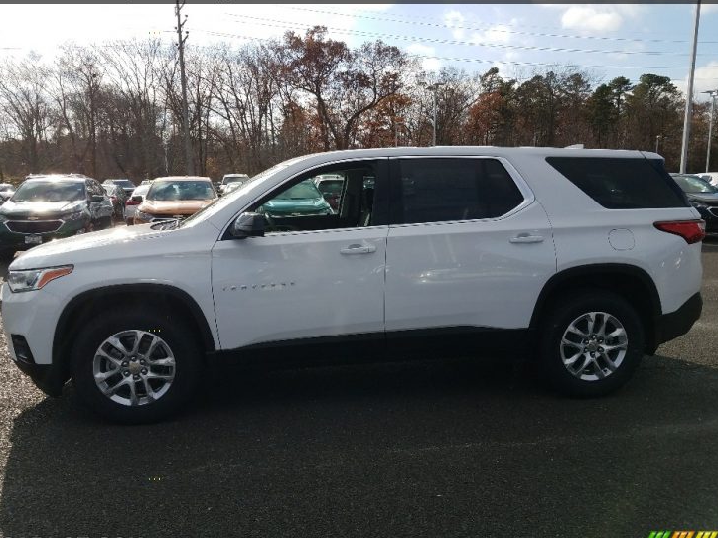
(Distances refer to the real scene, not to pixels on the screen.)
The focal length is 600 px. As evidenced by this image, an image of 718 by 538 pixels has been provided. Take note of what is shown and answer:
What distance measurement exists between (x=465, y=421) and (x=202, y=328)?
1.96m

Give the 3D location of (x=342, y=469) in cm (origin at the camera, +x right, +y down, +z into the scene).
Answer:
(-10, 119, 351)

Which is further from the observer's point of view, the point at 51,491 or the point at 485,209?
the point at 485,209

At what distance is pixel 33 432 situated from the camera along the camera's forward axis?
158 inches

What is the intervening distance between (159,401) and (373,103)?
43.4 meters

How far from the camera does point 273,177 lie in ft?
14.3

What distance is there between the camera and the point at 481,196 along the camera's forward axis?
453 cm

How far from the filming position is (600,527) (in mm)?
2920

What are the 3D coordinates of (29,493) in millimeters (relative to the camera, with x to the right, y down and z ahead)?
(-1804, 1230, 3203)

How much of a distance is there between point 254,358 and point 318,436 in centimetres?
70

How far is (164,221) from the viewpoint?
16.8 feet

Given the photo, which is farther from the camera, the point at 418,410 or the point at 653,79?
the point at 653,79

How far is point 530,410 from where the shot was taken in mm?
4433

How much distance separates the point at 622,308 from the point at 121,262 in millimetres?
3698

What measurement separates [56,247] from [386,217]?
2.40 meters

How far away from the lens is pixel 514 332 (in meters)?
4.49

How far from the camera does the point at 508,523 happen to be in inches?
116

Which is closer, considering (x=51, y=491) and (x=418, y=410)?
(x=51, y=491)

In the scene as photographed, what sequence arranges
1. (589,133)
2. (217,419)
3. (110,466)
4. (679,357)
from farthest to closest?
(589,133), (679,357), (217,419), (110,466)

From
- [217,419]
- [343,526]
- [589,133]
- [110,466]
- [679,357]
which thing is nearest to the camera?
[343,526]

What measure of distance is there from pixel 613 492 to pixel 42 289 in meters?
3.75

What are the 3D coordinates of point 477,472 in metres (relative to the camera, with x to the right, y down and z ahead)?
(0.69, 1.19, 3.46)

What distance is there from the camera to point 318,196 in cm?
523
